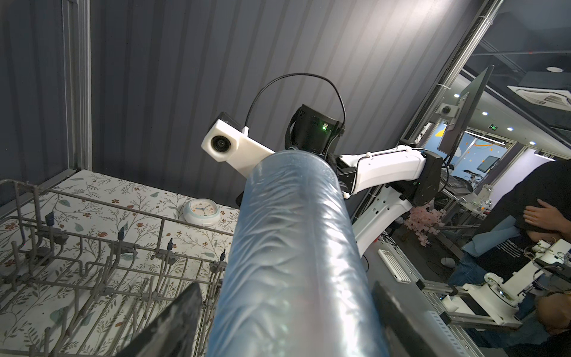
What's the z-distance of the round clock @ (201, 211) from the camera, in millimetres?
Around 612 millimetres.
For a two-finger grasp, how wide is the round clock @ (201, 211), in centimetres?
About 10.3 centimetres, judging by the image.
